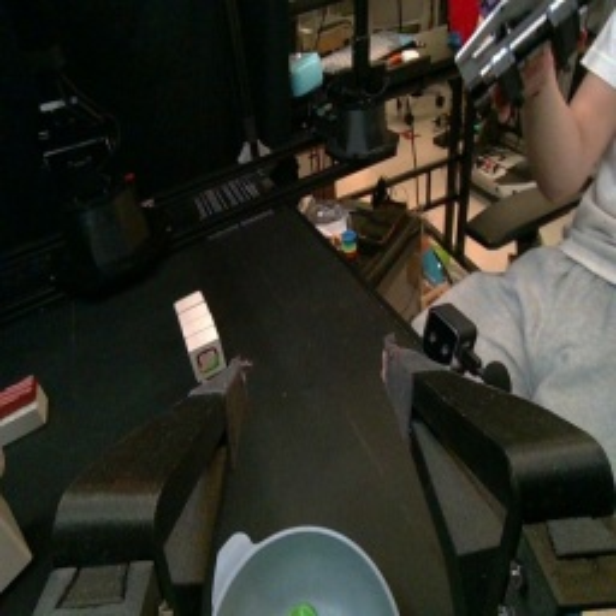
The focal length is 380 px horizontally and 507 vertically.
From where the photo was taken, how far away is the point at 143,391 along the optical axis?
44.0 cm

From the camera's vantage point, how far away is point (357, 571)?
0.245m

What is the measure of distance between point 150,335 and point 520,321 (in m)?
0.469

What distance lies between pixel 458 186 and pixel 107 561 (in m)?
1.838

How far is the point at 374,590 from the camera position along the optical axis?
235 millimetres

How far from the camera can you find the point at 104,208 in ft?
1.919

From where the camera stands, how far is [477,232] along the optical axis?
2.073 ft

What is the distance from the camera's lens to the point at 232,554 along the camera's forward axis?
258 millimetres

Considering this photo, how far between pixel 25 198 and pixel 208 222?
0.400m

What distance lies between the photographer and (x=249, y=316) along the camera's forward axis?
508 mm

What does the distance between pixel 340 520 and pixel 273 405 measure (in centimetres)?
12.4

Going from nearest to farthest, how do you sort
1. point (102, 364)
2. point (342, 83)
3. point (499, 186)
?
point (102, 364)
point (342, 83)
point (499, 186)

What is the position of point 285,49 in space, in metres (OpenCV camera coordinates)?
(-0.056, -0.467, 0.891)

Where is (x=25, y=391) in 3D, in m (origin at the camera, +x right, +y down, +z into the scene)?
(-0.324, 0.068, 0.426)

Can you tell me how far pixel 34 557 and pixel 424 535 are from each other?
33.4 centimetres

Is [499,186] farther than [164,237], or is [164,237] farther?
[499,186]

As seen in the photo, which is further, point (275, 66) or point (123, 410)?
point (275, 66)

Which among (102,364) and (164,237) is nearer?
(102,364)

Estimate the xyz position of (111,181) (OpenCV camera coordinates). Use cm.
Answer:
(-31.3, -15.5, 59.6)

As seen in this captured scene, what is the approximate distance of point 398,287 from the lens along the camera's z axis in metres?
1.015

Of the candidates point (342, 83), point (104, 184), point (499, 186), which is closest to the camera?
point (104, 184)

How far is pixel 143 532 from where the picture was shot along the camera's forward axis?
0.069m

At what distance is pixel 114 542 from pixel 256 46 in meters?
0.953
